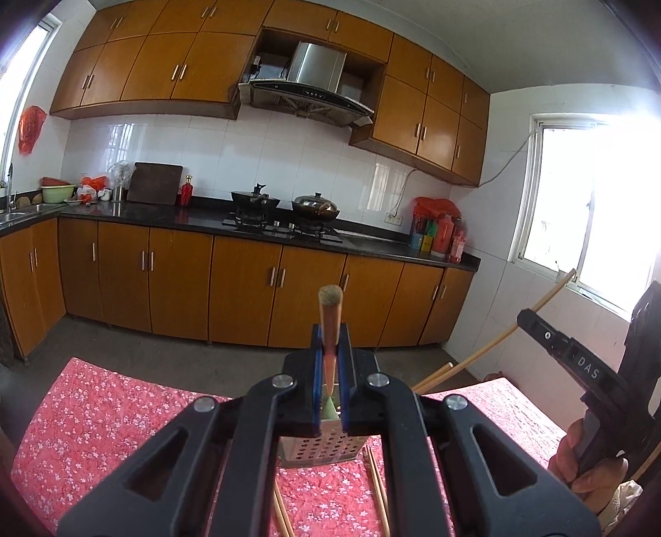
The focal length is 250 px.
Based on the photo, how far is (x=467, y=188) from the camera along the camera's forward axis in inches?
78.97

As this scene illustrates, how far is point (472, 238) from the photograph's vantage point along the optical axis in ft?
6.383

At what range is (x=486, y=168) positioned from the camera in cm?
179.6

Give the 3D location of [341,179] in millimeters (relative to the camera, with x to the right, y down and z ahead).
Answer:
(96, -708, 1900)

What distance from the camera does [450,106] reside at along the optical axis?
5.124 feet

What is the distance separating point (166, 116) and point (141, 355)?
1663mm

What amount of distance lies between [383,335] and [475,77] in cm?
239.3

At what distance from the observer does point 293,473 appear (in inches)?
11.81

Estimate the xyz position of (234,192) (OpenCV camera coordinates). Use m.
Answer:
(-0.575, -0.468, 1.414)

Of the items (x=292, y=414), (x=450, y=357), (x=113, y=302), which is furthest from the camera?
(x=450, y=357)

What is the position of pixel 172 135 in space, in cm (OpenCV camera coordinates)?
(-115.0, -98.7, 141.1)

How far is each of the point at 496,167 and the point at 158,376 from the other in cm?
281.2

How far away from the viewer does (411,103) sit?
1.483m

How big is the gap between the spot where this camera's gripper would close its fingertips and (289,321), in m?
1.445

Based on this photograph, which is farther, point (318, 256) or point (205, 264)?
point (318, 256)

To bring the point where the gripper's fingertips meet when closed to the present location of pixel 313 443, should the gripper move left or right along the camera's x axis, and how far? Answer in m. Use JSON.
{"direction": "left", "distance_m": 0.022}

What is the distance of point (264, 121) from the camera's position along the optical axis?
159.2cm

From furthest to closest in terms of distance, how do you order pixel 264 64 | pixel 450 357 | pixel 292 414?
pixel 450 357, pixel 264 64, pixel 292 414

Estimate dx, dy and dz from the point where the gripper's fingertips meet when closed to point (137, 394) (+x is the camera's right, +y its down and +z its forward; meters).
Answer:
(-0.357, 0.198, 0.198)

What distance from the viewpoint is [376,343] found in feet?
5.896

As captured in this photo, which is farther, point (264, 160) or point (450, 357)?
point (450, 357)

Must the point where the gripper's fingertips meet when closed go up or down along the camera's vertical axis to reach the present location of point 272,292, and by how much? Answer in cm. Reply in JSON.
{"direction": "down", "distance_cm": 9.7}

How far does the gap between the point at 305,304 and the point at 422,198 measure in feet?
4.686

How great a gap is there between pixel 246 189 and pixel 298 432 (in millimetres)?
1864

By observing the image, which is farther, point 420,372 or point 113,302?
point 420,372

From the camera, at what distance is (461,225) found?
1.934m

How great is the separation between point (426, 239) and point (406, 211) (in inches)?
12.69
